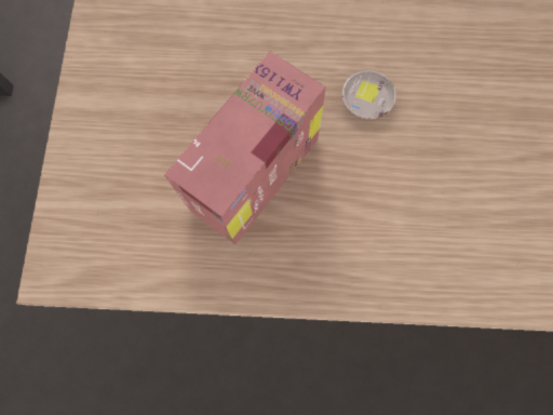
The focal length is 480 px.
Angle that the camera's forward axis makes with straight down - 16°
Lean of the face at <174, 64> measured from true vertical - 90°
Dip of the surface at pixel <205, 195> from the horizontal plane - 1°
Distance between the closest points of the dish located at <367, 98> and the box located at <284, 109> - 0.059 m
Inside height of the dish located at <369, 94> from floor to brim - 0.009 m
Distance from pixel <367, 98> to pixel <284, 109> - 0.204 m
